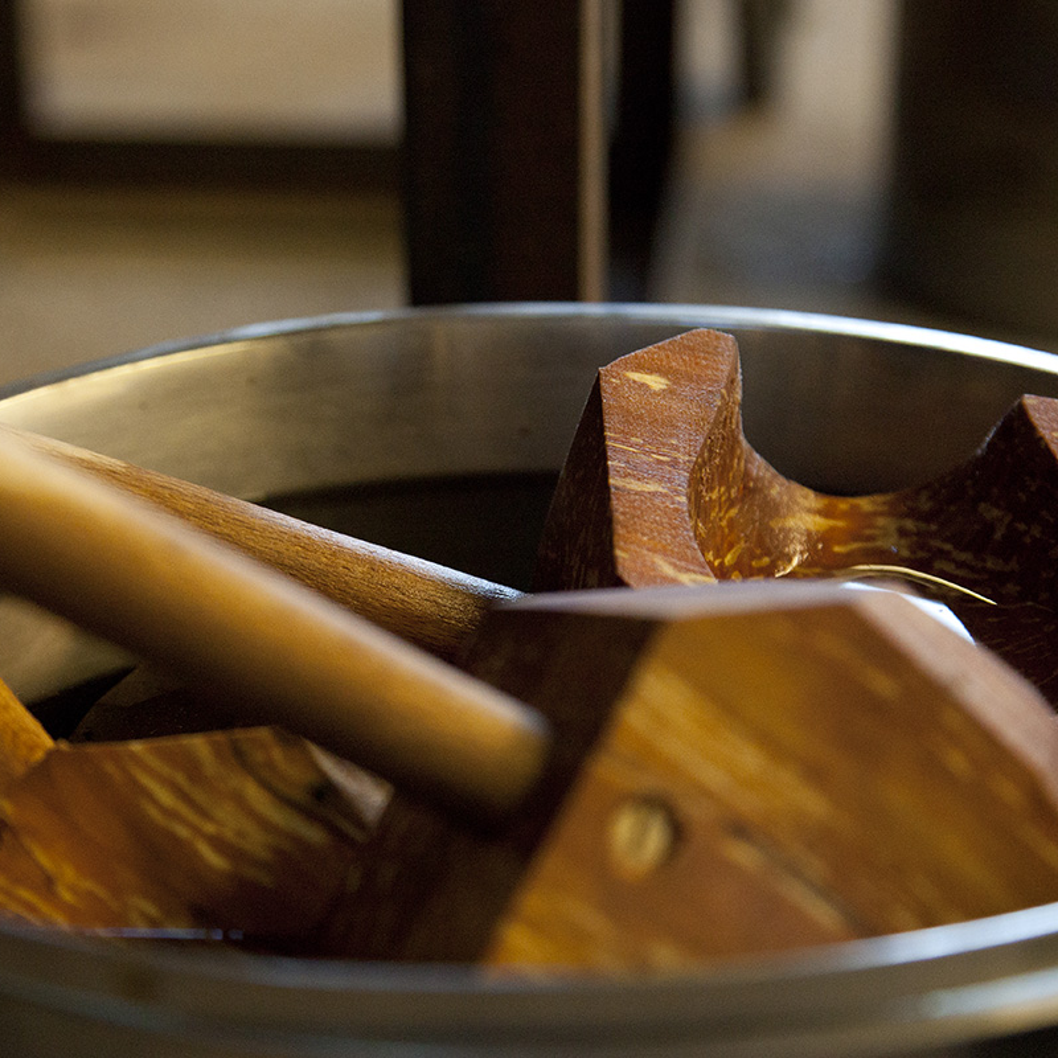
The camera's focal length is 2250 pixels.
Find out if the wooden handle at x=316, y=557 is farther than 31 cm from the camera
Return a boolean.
True

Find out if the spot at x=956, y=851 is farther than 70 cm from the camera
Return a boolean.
False

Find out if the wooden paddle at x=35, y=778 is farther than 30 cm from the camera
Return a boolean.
True

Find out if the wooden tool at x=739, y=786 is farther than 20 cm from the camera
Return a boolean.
True

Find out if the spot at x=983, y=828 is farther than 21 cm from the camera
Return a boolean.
True

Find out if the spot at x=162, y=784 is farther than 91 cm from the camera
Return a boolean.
False

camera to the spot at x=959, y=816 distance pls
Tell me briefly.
35.9 cm, roughly.

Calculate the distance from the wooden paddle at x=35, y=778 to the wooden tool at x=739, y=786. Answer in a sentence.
The distance is about 12.9 cm.

